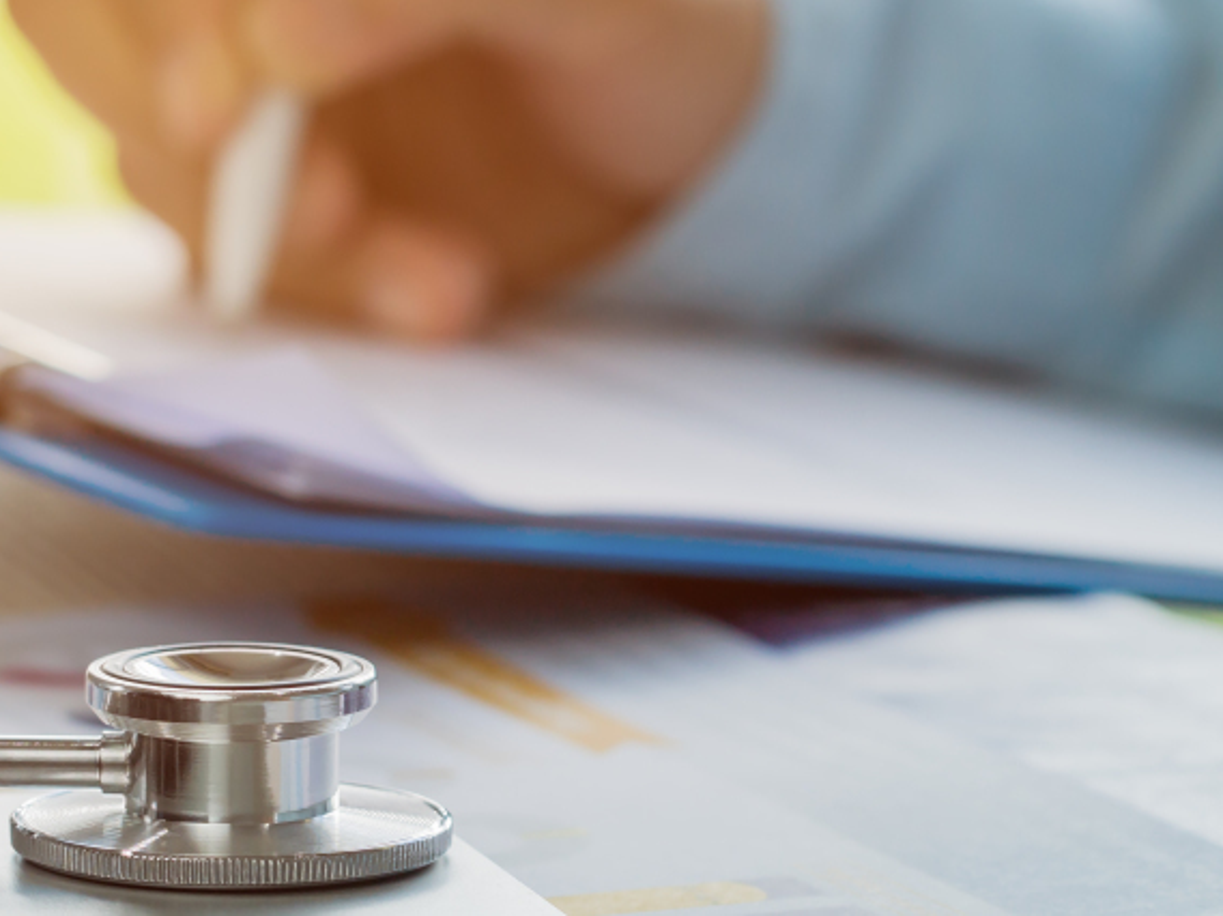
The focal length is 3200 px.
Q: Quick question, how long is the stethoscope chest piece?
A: 43 mm
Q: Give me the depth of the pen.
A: 619 mm
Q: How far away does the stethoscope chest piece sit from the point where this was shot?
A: 322 mm
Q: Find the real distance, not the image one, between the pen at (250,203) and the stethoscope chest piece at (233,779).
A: 311 mm
